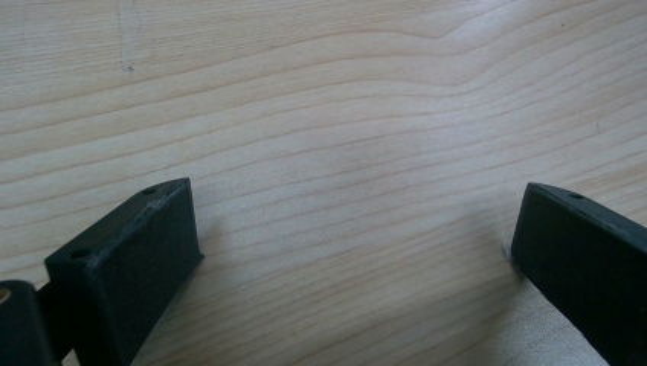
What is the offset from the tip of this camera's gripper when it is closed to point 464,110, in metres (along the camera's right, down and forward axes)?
(0.040, -0.032, 0.005)

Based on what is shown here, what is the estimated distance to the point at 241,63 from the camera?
12.5 centimetres

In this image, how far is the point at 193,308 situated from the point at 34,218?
0.058 m

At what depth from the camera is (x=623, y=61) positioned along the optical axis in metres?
0.128

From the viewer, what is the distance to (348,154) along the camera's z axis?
0.110m

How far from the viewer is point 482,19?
0.137 meters

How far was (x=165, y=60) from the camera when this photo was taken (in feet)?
0.412

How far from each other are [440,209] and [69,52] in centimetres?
14.9

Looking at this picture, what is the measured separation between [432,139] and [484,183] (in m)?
0.022

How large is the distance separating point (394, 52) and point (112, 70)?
0.353ft

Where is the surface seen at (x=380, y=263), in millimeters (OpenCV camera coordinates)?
(17, 23, 95)

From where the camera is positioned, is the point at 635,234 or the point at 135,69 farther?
the point at 135,69

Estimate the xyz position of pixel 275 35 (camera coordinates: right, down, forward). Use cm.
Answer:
(-1.9, -5.9, 13.2)

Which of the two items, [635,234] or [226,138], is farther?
[226,138]

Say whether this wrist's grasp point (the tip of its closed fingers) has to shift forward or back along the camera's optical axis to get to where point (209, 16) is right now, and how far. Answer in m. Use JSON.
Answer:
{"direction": "forward", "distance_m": 0.023}

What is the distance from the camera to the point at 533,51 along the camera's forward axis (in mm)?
130

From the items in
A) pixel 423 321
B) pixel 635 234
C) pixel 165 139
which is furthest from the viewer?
pixel 165 139

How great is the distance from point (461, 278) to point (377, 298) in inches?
0.98

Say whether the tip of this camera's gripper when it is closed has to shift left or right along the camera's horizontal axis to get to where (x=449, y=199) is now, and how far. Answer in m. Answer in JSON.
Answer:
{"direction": "right", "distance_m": 0.029}

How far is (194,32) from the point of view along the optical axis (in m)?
0.132

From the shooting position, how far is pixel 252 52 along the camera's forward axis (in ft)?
0.419

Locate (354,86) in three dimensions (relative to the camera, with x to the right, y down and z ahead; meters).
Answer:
(0.012, -0.035, 0.121)

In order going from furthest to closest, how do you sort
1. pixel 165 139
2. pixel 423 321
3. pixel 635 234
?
pixel 165 139 → pixel 423 321 → pixel 635 234

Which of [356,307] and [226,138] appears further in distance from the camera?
[226,138]

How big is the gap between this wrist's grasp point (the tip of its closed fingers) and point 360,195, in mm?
9

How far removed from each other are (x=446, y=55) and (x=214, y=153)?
9.5cm

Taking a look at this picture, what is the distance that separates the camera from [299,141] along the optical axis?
0.112 m
